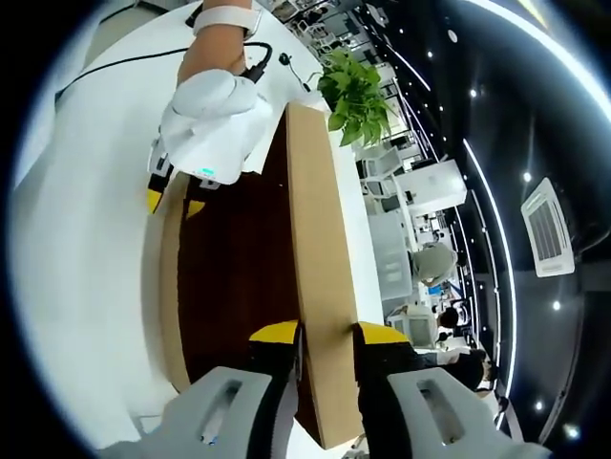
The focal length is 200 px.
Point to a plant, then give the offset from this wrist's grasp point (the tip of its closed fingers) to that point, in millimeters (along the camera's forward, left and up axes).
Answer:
[358,91], offset (365, -115, 484)

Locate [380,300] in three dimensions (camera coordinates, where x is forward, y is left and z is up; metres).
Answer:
(0.918, -0.312, -0.334)

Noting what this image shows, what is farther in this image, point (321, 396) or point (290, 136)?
point (290, 136)

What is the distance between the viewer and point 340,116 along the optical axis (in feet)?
1.791

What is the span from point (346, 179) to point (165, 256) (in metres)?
0.828

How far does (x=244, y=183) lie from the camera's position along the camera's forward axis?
0.922 feet

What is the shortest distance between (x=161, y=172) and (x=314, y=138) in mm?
165

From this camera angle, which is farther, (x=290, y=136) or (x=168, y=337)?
(x=168, y=337)

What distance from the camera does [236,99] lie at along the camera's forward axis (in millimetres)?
94

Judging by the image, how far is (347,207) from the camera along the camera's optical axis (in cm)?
82.6

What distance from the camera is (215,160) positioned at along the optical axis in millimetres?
114

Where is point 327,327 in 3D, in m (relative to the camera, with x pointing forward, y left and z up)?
(0.107, -0.006, -0.055)

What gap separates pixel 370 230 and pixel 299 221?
1.002 m

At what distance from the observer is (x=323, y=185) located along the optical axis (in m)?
0.142

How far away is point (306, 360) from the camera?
0.096m

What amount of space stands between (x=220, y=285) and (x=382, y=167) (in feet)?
7.879

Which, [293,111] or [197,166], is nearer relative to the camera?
[197,166]

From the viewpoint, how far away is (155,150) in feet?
0.452
